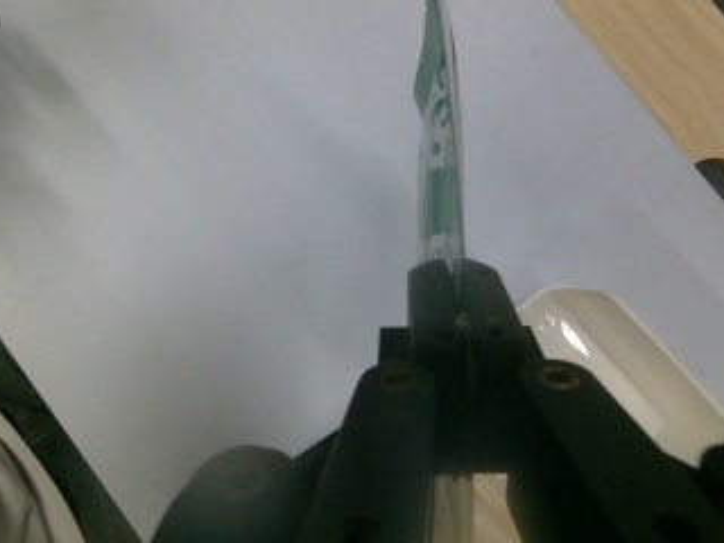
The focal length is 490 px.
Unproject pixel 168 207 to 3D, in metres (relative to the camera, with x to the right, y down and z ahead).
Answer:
(-0.150, -0.051, 0.399)

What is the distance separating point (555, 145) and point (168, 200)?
0.973ft

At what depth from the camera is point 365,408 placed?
0.068 m

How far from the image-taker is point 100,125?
41.2 cm

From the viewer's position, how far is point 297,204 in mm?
377

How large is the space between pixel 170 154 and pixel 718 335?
0.425 metres

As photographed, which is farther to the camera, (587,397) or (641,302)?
(641,302)

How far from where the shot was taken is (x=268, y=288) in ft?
1.251

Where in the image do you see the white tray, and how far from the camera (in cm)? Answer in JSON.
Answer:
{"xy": [627, 349], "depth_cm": 31.7}

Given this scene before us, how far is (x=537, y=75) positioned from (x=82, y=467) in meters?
0.575

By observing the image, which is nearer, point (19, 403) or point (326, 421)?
point (326, 421)

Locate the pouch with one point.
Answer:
(440, 145)

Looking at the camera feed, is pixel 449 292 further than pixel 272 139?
No

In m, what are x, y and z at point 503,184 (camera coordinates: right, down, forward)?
(0.102, -0.063, 0.346)

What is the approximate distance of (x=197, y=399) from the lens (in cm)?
39.3

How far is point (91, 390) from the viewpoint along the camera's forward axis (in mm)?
413

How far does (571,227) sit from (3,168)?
45.6cm

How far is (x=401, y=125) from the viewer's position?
361 mm

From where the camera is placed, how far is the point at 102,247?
411mm
